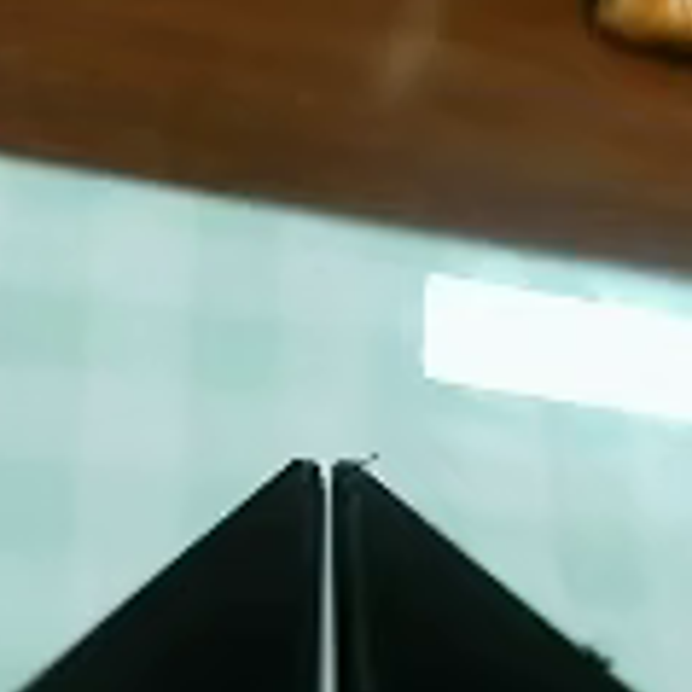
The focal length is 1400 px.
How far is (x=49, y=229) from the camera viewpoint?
55.3 centimetres

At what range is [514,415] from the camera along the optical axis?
58.2cm

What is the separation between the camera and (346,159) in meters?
0.627

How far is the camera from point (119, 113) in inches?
23.50

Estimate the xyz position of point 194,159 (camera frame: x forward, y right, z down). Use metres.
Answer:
(0.597, -0.065, -0.080)

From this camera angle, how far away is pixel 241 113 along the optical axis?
0.621 meters

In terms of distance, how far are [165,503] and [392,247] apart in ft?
0.543

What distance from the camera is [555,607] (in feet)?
1.771

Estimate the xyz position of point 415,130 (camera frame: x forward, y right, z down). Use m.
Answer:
(0.653, 0.033, -0.101)

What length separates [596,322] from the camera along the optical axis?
625 mm

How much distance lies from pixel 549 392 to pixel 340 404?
0.097m

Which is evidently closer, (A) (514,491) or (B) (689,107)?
(A) (514,491)

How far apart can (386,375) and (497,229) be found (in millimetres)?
106

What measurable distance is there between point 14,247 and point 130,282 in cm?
4.7

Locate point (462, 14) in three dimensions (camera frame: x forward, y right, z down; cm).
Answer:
(70.8, 5.9, -16.9)

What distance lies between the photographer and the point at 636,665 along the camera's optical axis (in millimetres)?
538

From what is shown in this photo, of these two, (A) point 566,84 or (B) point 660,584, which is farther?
(A) point 566,84

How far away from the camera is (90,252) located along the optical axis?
21.81 inches

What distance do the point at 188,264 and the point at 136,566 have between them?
13.4 cm

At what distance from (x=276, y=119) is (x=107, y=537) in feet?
0.729
